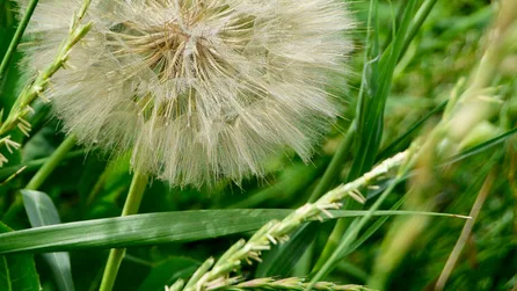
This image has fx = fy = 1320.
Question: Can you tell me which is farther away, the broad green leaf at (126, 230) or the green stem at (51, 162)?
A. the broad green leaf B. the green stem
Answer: B

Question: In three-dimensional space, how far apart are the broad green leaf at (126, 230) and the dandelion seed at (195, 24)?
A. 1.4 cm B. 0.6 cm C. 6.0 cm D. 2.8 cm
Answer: C

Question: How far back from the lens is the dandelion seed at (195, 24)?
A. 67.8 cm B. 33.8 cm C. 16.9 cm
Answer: B

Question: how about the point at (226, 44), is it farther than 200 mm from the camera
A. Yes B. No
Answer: A

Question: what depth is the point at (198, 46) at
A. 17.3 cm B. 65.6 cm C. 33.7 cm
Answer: C

